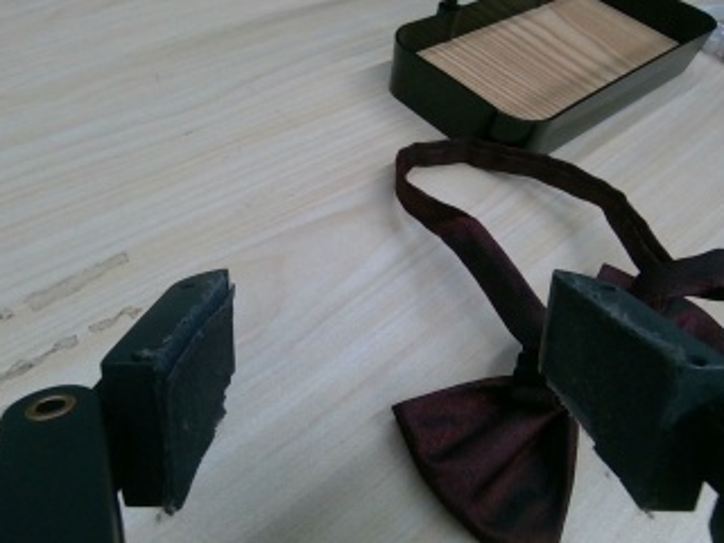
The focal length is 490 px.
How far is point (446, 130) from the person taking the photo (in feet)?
0.84

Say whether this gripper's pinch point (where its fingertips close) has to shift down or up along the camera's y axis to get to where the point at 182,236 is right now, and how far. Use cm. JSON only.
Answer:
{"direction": "up", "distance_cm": 2.2}

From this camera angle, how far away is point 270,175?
22.8 centimetres

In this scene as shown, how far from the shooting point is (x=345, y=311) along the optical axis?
7.42 inches

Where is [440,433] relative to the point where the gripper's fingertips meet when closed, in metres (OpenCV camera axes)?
(0.019, 0.044, 0.043)

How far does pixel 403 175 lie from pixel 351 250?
4.5 cm

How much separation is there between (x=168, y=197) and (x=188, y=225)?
0.02 metres

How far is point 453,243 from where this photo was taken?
18.2 centimetres

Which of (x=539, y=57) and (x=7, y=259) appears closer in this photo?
(x=7, y=259)

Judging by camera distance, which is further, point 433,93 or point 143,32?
point 143,32

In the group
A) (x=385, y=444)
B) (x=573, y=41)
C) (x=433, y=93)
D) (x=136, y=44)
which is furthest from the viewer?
(x=573, y=41)

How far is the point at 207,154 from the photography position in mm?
232

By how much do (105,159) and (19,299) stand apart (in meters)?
0.08

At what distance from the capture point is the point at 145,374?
65 millimetres

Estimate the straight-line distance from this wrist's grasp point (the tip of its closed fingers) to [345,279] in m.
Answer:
0.08

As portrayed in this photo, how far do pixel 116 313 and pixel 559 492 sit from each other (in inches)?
6.34

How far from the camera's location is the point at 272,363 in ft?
0.57

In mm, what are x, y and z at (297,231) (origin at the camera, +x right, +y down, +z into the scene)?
(-28, -17, 210)

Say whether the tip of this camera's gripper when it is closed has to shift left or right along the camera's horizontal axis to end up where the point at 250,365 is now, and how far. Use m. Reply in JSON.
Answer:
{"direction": "left", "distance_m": 0.045}

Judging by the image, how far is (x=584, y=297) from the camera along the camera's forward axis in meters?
0.09

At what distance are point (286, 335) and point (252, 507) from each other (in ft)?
0.19

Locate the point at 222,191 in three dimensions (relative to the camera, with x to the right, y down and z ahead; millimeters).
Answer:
(-63, -36, 219)

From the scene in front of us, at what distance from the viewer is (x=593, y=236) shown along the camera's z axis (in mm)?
227

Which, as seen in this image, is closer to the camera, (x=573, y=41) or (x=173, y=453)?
(x=173, y=453)

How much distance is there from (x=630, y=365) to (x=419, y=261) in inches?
5.22

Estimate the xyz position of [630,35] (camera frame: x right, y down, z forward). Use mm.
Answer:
(177, -157, 329)

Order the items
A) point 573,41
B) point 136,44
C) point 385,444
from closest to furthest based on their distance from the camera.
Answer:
point 385,444
point 136,44
point 573,41
